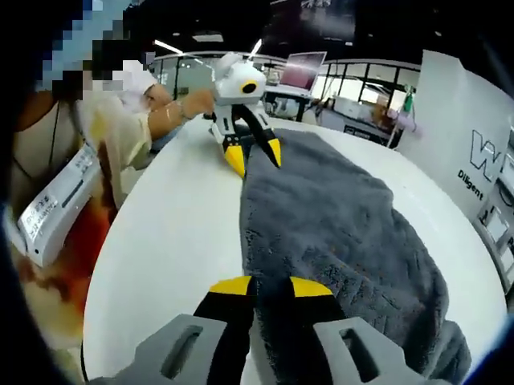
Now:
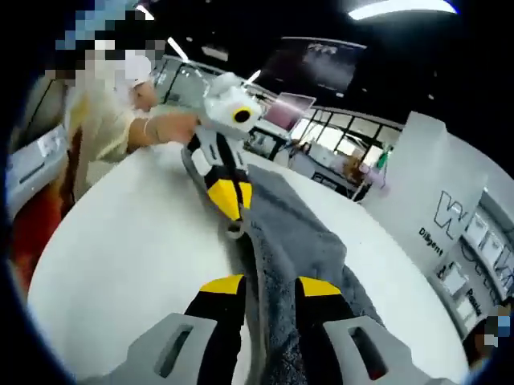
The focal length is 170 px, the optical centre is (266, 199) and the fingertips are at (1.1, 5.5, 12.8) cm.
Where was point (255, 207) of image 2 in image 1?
[293, 166]
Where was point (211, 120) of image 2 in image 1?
[224, 98]
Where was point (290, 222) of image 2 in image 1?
[335, 174]
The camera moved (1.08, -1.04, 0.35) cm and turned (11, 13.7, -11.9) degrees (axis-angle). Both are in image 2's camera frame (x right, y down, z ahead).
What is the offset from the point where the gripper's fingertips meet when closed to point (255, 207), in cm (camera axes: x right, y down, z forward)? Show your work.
In image 1: (293, 166)
Lens distortion: small
Corrected for the turn = (293, 166) rotated by (-11, -13.7, 11.9) degrees = (255, 201)
Shift in y = 201 − 207 = -6 px, too small to triangulate
Estimated depth ≈ 30.0 cm
Right of the camera ≈ -1.8 cm
Down from the camera ≈ 1.3 cm
Offset = (right, down, depth) − fingertips = (-1.8, 1.3, 30.0) − (1.1, 5.5, 12.8) = (-2.9, -4.2, 17.2) cm
Between the fingers? no
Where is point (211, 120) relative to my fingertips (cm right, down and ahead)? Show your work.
In image 1: (224, 98)
Lens distortion: too large to triangulate
Estimated depth ≈ 19.7 cm
Right of the camera ≈ -7.1 cm
Down from the camera ≈ -10.4 cm
Offset = (right, down, depth) − fingertips = (-7.1, -10.4, 19.7) − (1.1, 5.5, 12.8) = (-8.2, -15.9, 6.9) cm
Between the fingers? no
